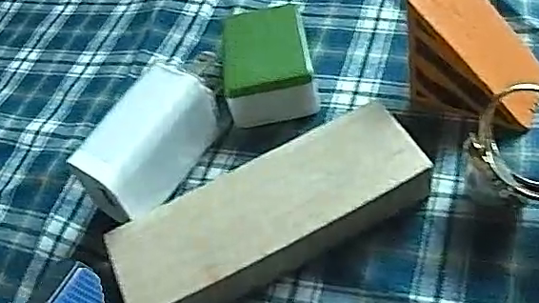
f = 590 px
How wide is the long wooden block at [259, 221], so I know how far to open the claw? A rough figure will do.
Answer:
3cm
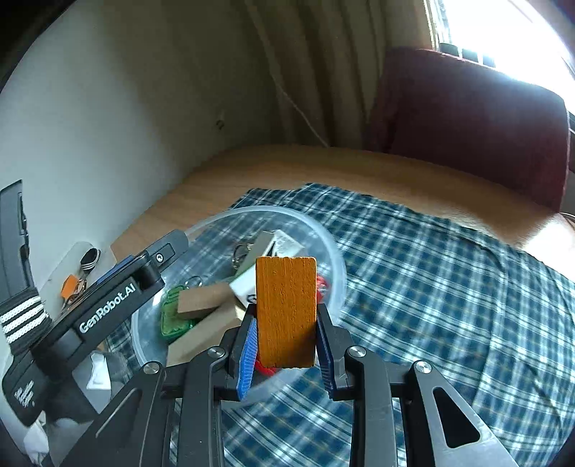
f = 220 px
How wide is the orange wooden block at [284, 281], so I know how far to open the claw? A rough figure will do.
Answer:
3cm
